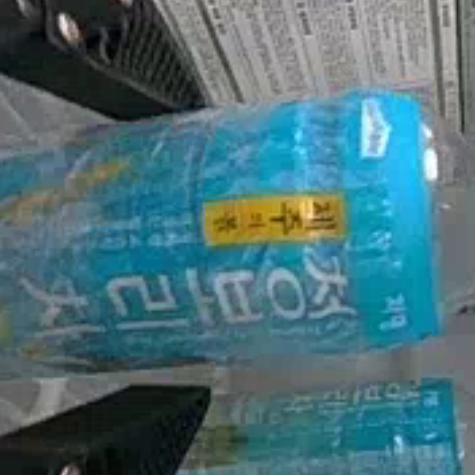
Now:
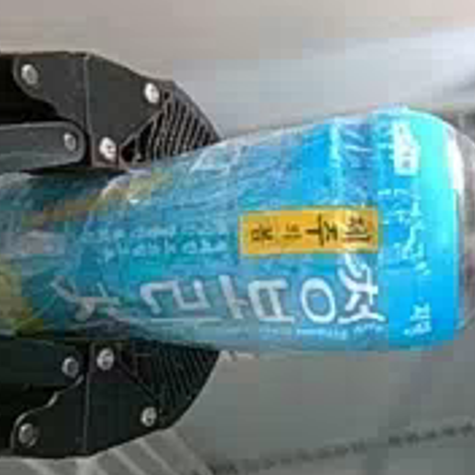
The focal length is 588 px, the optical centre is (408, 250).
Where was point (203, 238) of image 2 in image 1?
moved
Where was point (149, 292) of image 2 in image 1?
moved
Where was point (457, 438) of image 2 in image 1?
out of view
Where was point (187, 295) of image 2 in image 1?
moved
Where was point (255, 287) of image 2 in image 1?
moved
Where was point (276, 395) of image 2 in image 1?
hidden
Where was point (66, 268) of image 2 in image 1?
moved
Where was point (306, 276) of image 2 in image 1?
moved
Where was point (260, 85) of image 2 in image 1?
out of view
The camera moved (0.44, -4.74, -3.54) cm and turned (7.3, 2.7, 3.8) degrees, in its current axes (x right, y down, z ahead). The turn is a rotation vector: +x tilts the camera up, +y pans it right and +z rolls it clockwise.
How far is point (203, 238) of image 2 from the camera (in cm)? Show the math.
In image 1: it moved, so can't triangulate
Estimated depth ≈ 13.2 cm
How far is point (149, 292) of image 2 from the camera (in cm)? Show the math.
In image 1: it moved, so can't triangulate
Estimated depth ≈ 13.6 cm
